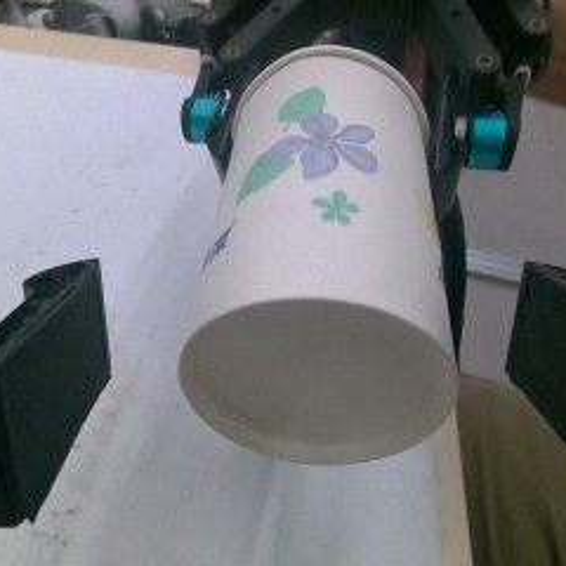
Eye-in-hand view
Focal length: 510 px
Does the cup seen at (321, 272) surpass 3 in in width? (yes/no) no
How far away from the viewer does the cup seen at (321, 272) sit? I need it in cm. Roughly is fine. Somewhere near 9 cm.
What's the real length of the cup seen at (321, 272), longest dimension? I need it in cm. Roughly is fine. 11 cm.
